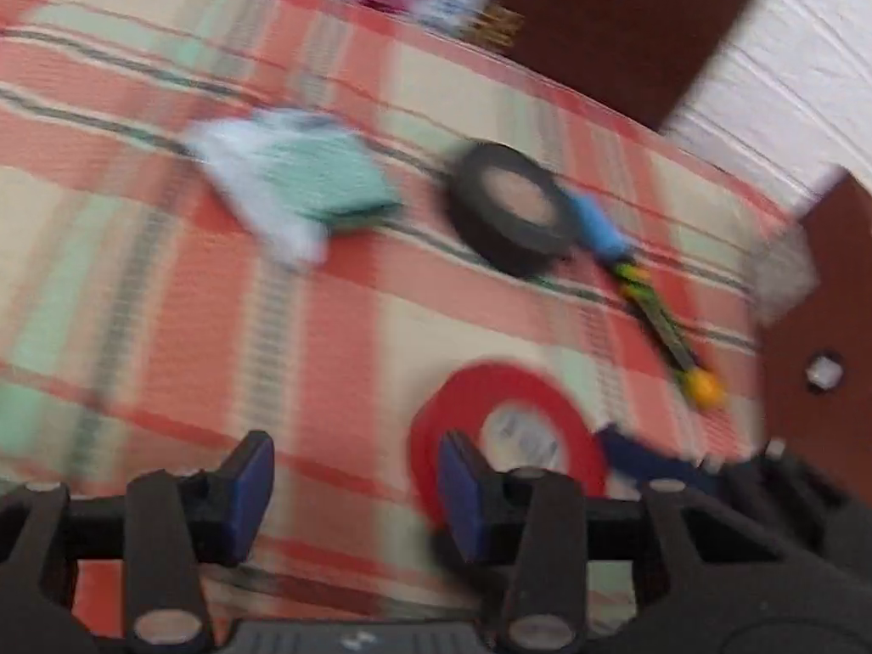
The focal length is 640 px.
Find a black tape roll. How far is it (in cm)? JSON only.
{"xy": [504, 201], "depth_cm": 28.9}
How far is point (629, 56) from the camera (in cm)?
44.3
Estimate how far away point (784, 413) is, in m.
0.271
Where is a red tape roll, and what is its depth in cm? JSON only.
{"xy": [519, 420], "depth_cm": 20.5}
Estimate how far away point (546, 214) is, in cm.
29.8
